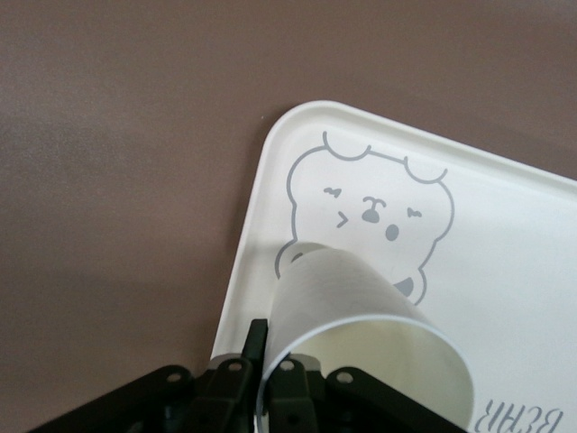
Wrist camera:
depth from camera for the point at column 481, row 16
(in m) 0.202m
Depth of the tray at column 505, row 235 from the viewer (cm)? 21.7cm
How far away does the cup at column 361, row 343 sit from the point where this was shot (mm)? 194mm
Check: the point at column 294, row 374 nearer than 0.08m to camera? No
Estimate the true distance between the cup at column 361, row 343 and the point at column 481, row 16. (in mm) 201mm
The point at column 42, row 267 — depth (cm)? 17.5cm
